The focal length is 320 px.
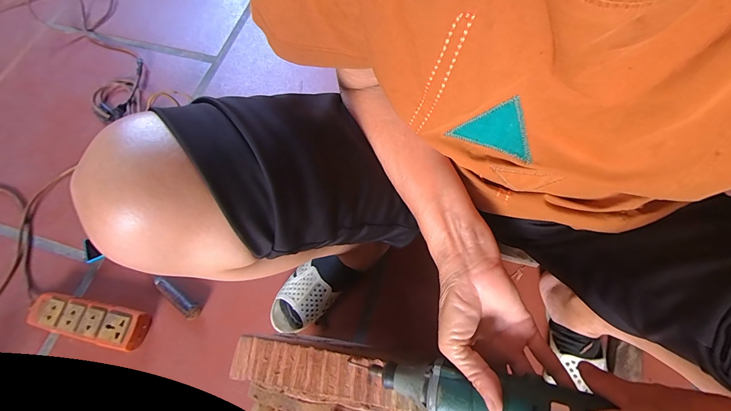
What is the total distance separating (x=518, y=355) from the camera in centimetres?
29.5

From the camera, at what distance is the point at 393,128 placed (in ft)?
1.009

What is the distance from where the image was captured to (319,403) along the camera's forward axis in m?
0.332

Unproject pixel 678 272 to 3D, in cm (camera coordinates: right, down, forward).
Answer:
(27.8, 5.9, 28.9)

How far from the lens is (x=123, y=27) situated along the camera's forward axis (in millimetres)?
858

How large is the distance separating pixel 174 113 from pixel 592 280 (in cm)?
42.2

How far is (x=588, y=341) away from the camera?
462 millimetres

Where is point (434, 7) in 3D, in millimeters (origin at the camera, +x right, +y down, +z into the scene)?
(38, -110, 181)

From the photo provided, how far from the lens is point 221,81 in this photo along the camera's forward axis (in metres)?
0.777

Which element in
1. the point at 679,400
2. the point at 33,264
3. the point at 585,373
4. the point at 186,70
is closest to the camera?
the point at 679,400

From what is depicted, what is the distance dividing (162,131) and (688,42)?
289 mm

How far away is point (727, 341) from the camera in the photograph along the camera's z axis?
9.81 inches

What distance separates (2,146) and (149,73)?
35.1 cm

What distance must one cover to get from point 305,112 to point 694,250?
0.360 m

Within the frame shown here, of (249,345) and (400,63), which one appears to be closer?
(400,63)

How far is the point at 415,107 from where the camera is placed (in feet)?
0.857

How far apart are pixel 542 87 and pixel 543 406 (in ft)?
0.770

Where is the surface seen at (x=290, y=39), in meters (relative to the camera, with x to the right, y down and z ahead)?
(-0.056, -0.124, 0.243)

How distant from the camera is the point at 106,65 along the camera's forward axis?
2.608 ft

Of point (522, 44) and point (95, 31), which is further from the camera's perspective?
point (95, 31)

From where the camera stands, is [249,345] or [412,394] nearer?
[412,394]

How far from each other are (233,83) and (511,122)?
707 millimetres

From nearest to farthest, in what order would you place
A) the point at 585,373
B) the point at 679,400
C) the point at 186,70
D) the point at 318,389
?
1. the point at 679,400
2. the point at 585,373
3. the point at 318,389
4. the point at 186,70
